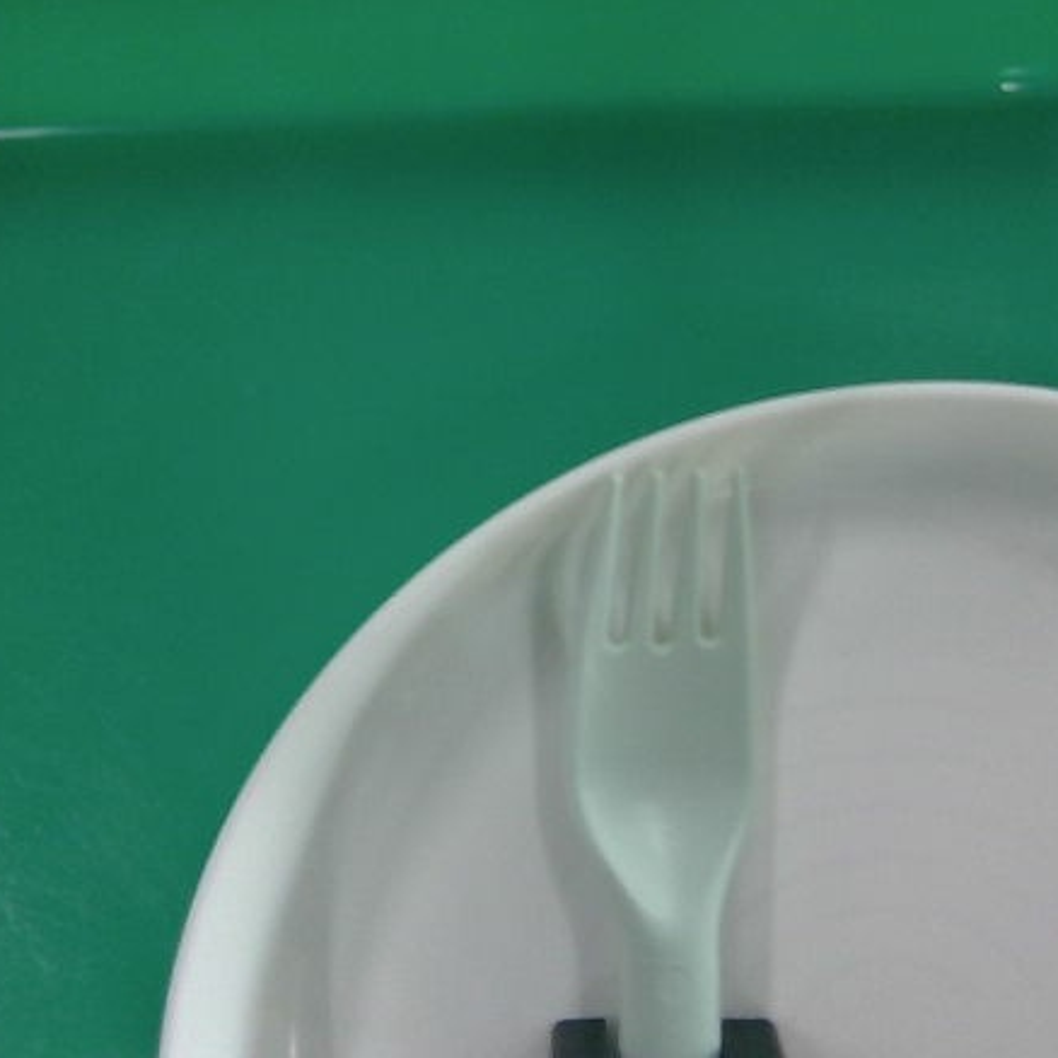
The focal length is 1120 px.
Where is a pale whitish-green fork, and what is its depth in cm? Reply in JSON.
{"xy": [663, 694], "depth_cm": 14.4}
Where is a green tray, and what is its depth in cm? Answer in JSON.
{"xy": [250, 242], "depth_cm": 15.3}
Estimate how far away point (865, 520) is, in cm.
14.5
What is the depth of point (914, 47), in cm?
14.0
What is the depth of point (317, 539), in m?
0.155
